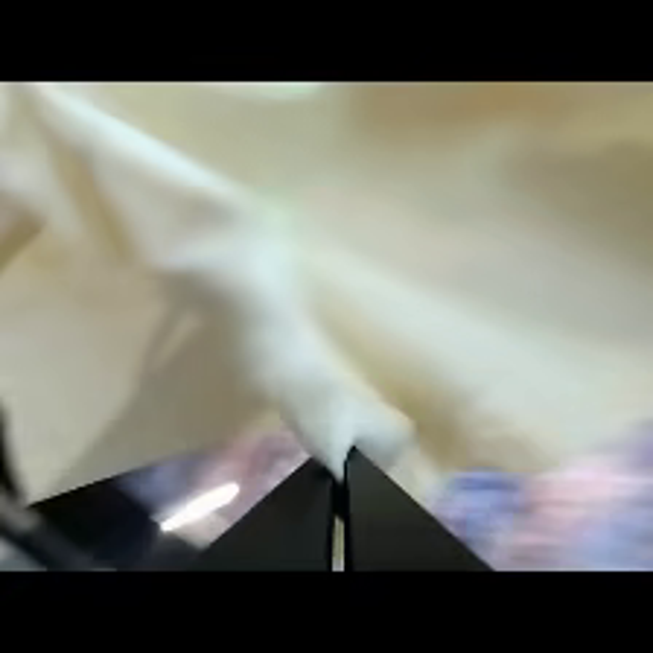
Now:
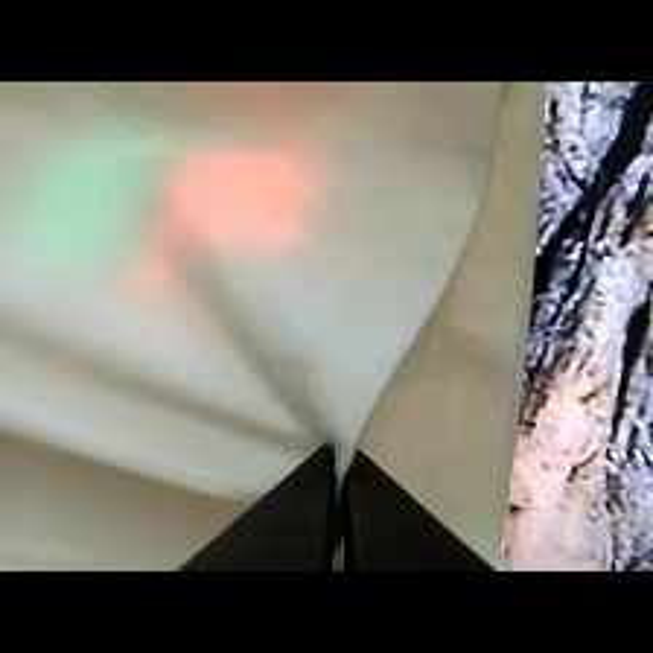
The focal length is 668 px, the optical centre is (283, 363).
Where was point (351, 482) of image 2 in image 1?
on the gripper
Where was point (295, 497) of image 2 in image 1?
on the gripper
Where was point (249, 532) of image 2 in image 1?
on the gripper
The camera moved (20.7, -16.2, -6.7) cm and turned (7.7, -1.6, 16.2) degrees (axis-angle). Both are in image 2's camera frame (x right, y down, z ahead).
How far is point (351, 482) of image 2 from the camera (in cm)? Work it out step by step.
In image 1: it moves with the camera, so can't triangulate
Depth: about 14.1 cm
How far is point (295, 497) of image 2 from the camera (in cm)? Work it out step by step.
In image 1: it moves with the camera, so can't triangulate
Depth: about 13.1 cm
